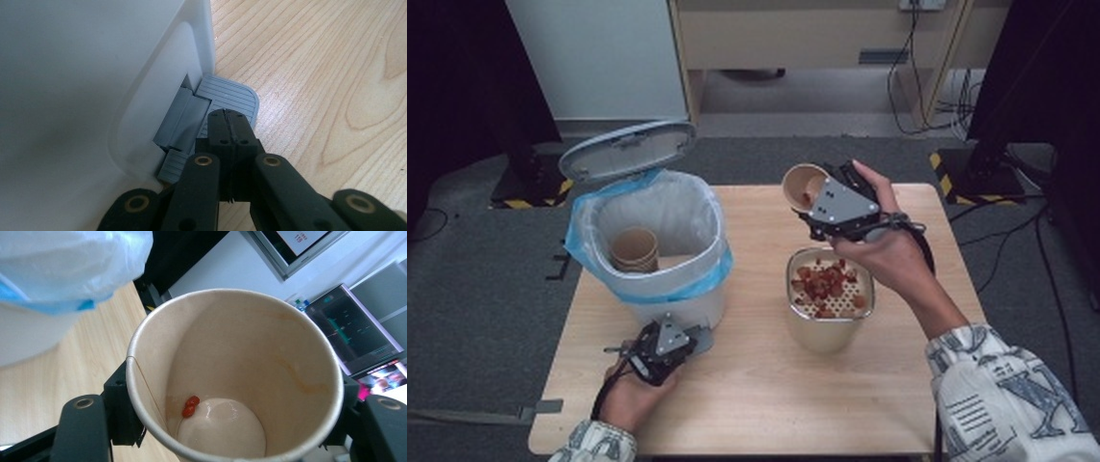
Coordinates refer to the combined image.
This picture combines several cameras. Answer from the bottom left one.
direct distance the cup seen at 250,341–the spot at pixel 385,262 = 2.010 m
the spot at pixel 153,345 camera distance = 0.089 m
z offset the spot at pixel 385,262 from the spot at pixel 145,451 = 1.166 m
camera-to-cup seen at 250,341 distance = 0.116 m
